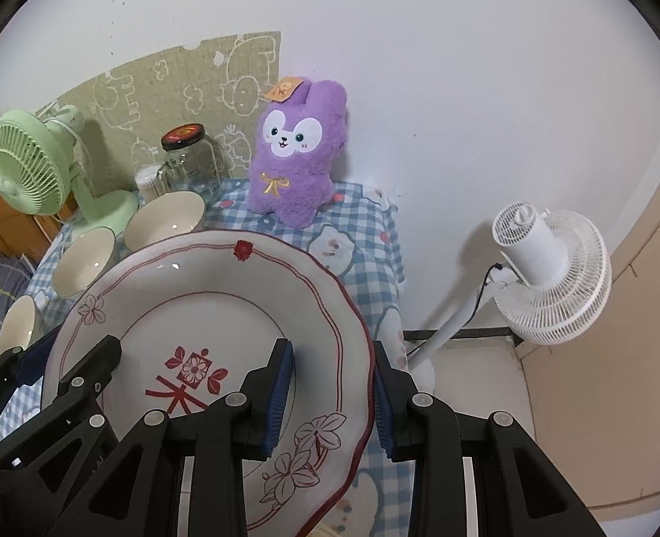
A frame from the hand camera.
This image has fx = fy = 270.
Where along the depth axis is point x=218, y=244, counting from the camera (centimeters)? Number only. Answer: 14.9
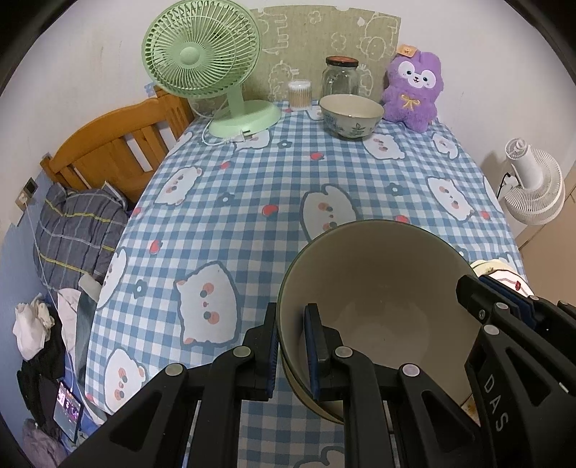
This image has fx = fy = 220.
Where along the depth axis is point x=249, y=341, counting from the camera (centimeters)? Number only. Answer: 8.3
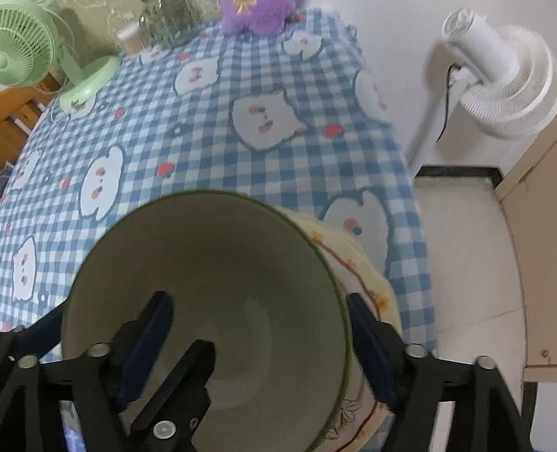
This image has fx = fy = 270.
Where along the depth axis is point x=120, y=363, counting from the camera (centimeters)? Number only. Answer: 6.1
